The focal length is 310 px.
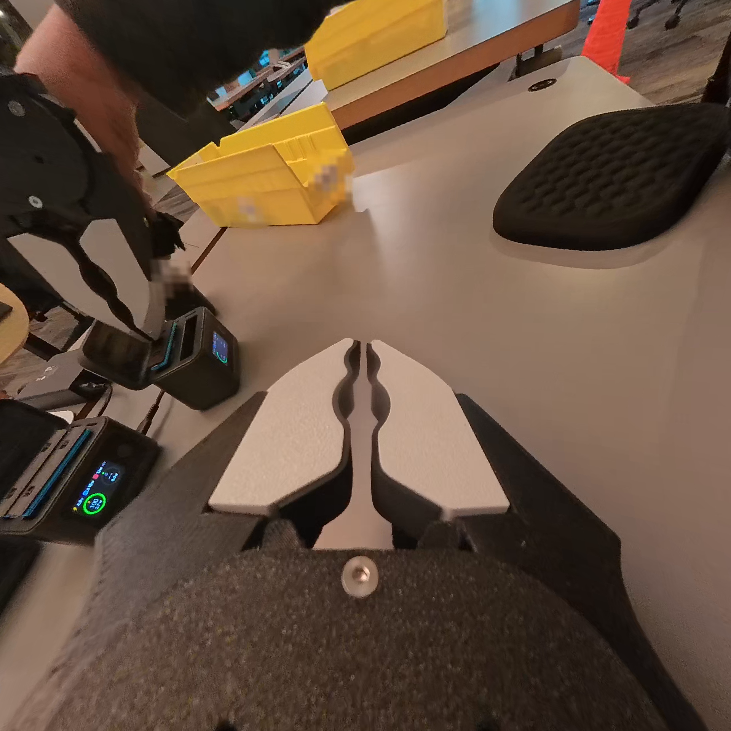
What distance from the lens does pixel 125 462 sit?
222 mm

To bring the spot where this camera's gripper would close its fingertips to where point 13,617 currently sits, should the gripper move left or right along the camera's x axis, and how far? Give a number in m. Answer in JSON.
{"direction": "left", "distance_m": 0.230}

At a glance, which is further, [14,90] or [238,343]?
[238,343]

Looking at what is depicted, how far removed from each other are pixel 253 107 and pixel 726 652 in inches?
162.91

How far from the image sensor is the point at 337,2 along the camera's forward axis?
0.665ft

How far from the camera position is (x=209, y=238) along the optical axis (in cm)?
54.6

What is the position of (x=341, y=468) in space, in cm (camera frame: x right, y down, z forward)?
(-0.6, 2.4, 7.1)

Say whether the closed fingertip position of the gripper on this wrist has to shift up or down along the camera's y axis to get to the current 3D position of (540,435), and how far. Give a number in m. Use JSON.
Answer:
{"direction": "down", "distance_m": 0.045}

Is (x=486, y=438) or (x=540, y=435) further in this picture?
(x=540, y=435)

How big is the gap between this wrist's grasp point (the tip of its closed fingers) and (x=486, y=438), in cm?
7.7

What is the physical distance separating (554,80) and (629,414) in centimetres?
52.3

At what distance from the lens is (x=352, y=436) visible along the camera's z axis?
19.6cm

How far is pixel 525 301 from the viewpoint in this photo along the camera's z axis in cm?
21.3

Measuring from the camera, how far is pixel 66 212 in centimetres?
18.2

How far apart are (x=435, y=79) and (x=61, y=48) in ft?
1.73

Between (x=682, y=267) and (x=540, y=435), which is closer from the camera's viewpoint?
(x=540, y=435)

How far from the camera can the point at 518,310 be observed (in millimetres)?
210

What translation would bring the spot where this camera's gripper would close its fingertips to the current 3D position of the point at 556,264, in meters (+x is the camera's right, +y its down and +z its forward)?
(0.140, -0.065, 0.080)

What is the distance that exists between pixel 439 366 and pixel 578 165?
213 mm

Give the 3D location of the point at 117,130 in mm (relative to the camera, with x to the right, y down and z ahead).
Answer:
(-155, -147, 191)

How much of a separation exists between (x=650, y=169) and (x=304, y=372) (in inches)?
11.45

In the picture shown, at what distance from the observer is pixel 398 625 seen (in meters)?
0.04

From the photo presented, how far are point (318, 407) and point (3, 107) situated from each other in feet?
0.71

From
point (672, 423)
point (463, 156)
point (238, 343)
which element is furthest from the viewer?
point (463, 156)

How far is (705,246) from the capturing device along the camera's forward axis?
0.622ft

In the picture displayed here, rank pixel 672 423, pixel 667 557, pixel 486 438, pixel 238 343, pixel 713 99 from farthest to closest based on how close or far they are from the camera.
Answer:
pixel 713 99 → pixel 238 343 → pixel 672 423 → pixel 667 557 → pixel 486 438

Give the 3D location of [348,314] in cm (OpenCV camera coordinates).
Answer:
(-1.5, -4.6, 27.4)
